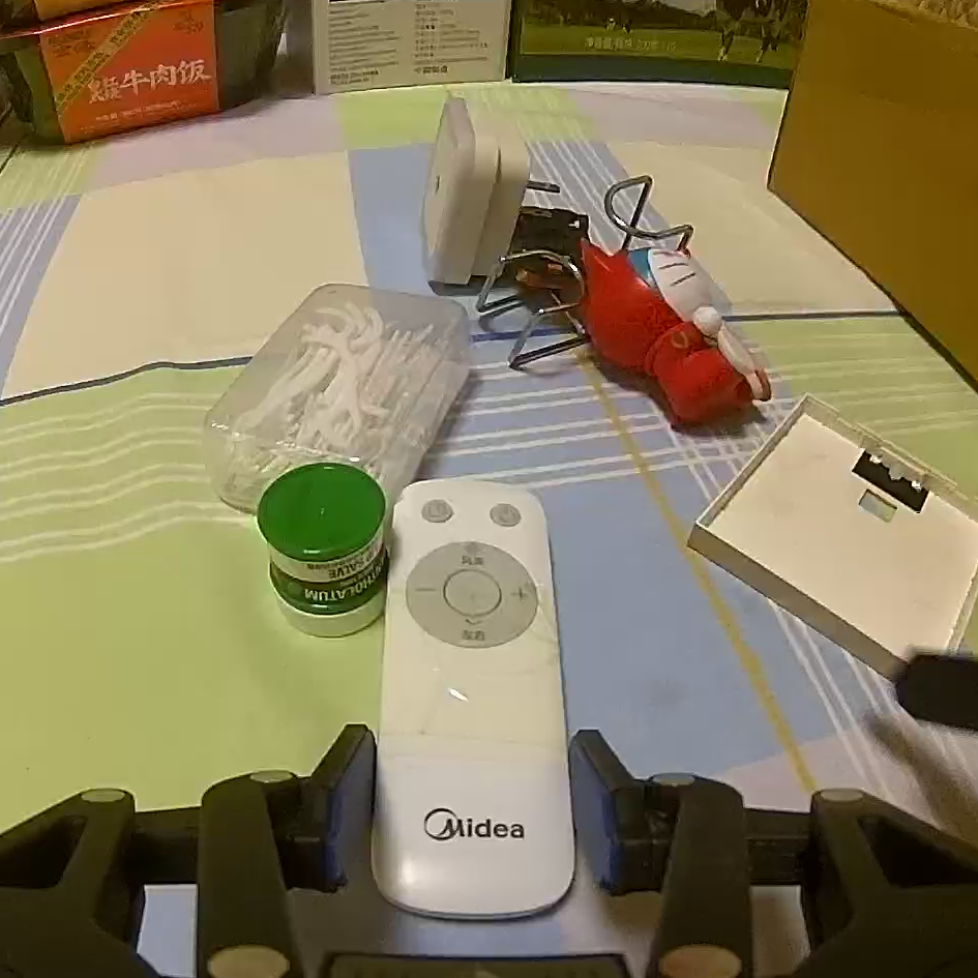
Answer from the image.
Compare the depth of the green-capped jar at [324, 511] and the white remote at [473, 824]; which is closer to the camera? the white remote
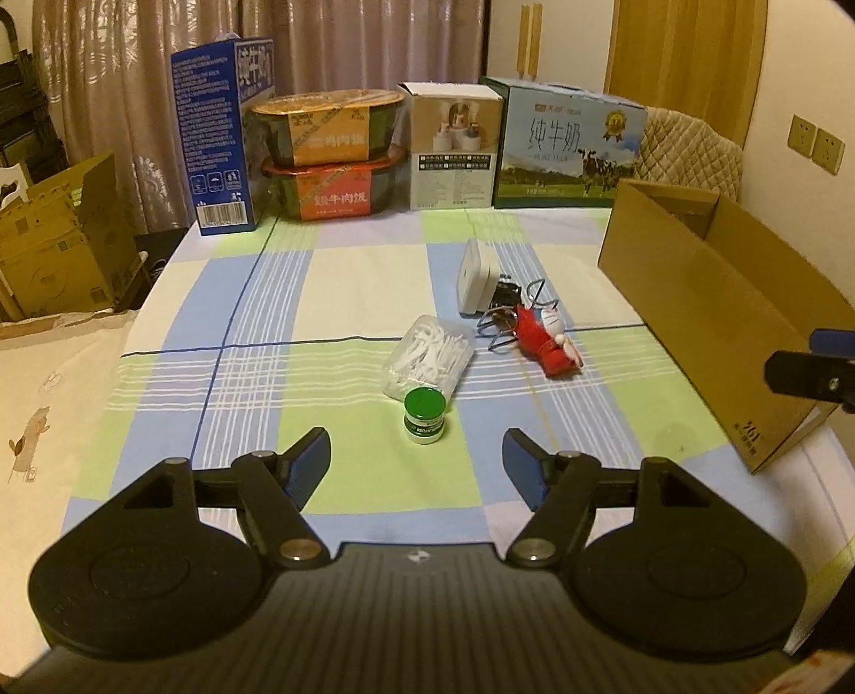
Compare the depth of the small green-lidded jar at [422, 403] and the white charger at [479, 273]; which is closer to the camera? the small green-lidded jar
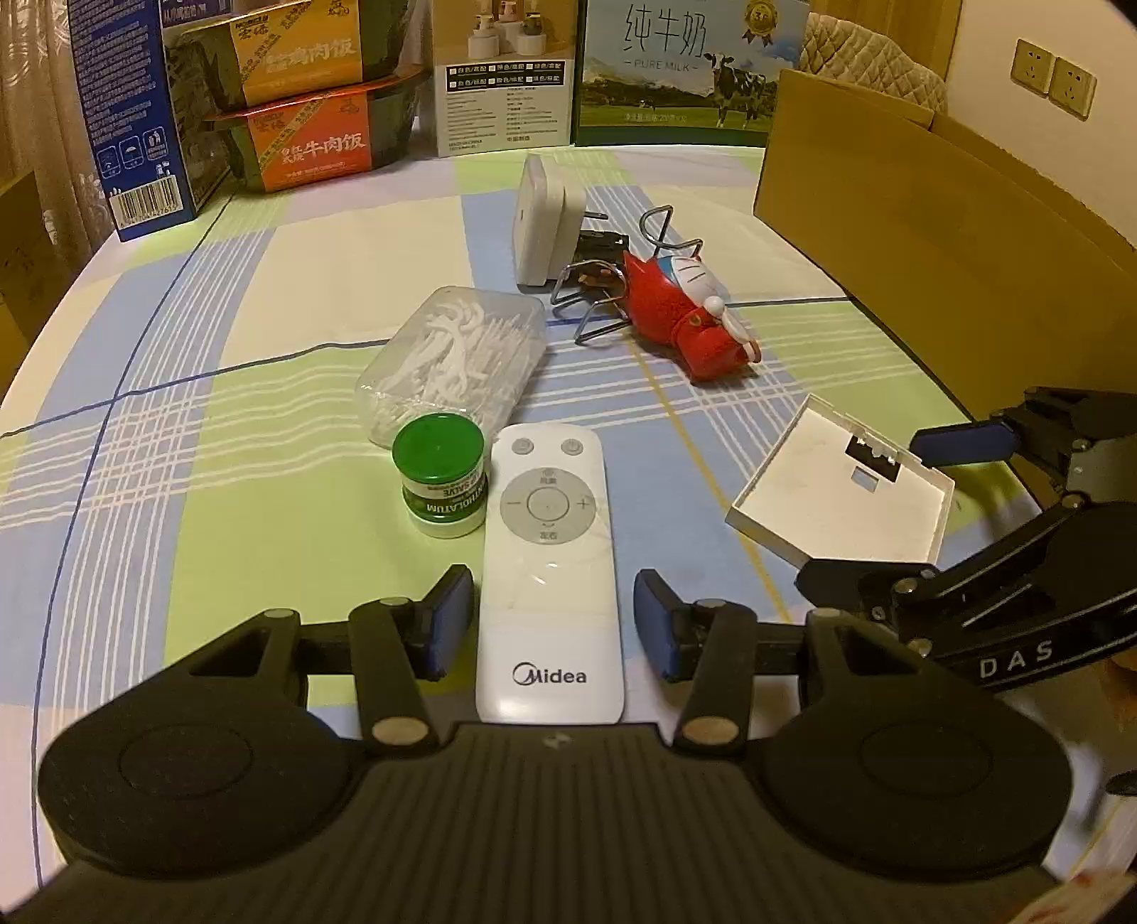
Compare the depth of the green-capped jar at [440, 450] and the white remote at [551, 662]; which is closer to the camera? the white remote
